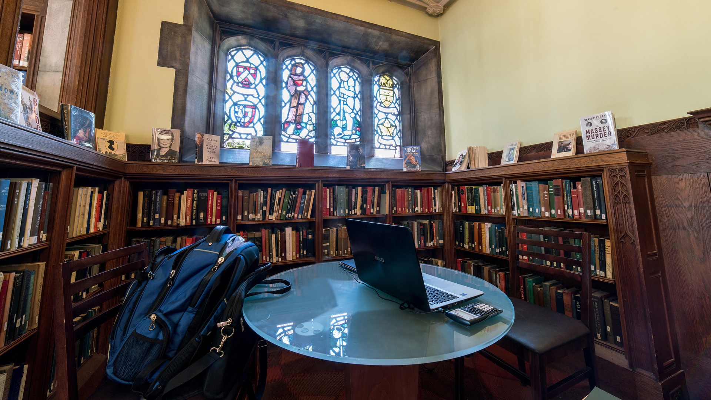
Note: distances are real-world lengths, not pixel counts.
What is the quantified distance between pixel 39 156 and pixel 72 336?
2.59 feet

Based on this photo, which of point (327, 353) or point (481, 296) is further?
point (481, 296)

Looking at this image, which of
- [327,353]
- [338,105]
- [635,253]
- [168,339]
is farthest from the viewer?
[338,105]

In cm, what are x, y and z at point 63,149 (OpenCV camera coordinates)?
(-140, -24, 115)

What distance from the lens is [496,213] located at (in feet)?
7.18

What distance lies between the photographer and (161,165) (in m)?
1.78

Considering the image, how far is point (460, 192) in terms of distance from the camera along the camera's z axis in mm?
2559

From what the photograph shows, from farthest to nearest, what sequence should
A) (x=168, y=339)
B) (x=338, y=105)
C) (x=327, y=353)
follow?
(x=338, y=105), (x=168, y=339), (x=327, y=353)

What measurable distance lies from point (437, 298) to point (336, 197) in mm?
1544

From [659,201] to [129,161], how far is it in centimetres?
359

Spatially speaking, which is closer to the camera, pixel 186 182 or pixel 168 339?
pixel 168 339

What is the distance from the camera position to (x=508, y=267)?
7.38 ft

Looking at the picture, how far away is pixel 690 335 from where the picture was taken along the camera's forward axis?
1.39m

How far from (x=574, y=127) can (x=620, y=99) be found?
28 centimetres

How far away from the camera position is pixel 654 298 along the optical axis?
4.56 ft

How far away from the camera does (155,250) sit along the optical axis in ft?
6.13

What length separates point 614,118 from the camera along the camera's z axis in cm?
168

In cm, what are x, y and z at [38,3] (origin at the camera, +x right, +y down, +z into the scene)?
(-224, -139, 169)

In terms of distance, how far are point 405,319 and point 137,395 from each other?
3.16ft

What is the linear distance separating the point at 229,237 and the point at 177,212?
1.14 metres

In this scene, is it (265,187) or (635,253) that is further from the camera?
(265,187)

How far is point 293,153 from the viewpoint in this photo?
2.79 m

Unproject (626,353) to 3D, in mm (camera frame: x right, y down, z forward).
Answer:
(1604, 910, 1418)
